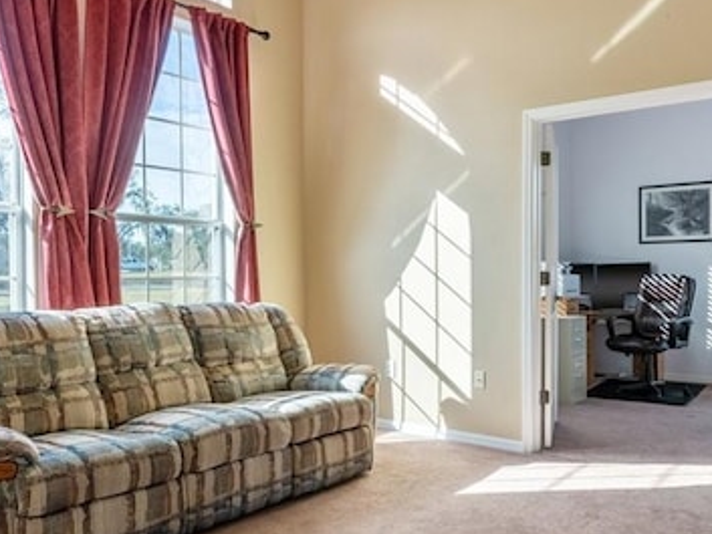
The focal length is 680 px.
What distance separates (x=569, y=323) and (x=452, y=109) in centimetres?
212

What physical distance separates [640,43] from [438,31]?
1.33 meters

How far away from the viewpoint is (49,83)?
3.66 metres

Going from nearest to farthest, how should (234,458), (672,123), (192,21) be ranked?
1. (234,458)
2. (192,21)
3. (672,123)

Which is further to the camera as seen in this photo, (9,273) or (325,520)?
(9,273)

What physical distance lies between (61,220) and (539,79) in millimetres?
2818

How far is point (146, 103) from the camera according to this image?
4.12 meters

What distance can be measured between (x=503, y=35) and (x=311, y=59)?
5.23 feet

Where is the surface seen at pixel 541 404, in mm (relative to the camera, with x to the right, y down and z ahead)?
(1157, 854, 4161)

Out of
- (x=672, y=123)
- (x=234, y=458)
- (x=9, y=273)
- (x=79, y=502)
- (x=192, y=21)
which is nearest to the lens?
(x=79, y=502)

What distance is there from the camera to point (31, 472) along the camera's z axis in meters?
2.35

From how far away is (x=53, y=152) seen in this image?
367 cm

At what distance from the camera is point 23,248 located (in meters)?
3.72

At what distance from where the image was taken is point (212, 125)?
15.1 feet

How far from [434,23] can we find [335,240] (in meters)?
1.65

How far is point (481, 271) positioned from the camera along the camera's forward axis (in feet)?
14.1

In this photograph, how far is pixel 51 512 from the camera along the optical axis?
238 cm

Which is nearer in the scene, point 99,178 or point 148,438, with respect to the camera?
point 148,438

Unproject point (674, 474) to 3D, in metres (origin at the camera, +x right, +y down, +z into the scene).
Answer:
(1.73, 1.12, 3.57)

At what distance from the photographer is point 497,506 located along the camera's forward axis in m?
3.15

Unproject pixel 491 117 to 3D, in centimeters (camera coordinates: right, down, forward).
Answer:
(85, -93, 428)

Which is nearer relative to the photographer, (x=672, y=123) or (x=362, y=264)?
(x=362, y=264)

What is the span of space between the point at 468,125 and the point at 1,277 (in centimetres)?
283
